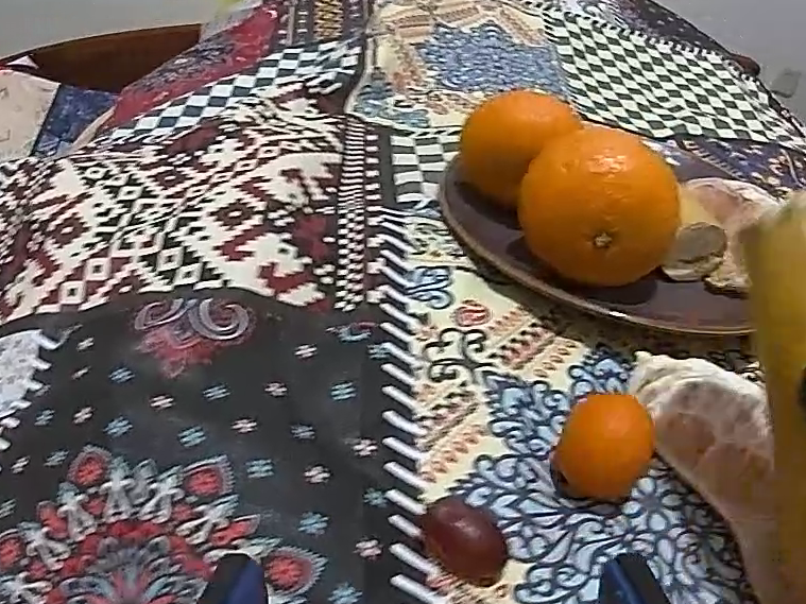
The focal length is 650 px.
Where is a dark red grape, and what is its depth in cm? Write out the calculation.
Position in the image: (464, 541)
Edge pixels: (420, 517), (506, 563)
Apparent span = sqrt((506 - 420)**2 + (563 - 517)**2) = 98 px
True span ~ 2.7 cm
Depth = focal length * true span / apparent span = 650 * 2.7 / 98 = 17.9 cm
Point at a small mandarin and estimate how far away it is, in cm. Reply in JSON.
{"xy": [605, 444], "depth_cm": 19.5}
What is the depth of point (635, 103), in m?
0.481
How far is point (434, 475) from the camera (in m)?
0.203
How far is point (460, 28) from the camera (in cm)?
48.3
